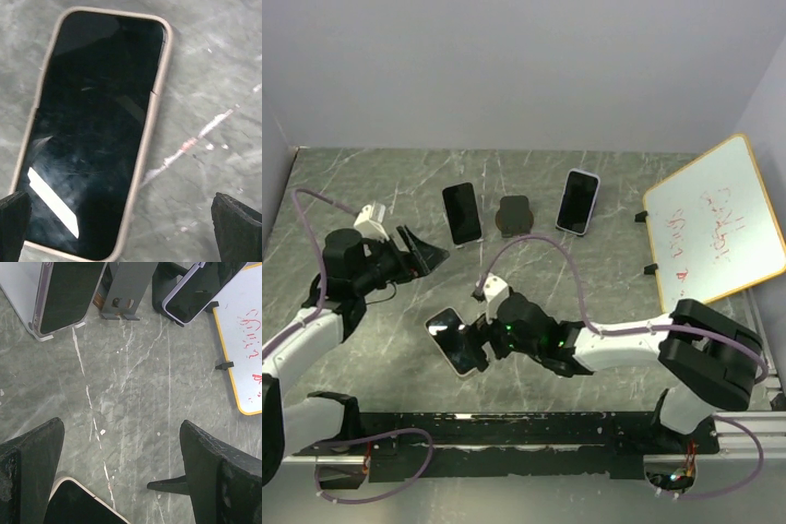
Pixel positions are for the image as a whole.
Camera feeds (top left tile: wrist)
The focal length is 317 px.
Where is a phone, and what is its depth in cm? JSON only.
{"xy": [98, 135], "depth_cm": 18.6}
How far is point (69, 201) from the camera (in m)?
0.18
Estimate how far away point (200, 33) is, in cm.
19.4
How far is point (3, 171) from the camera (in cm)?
20.7
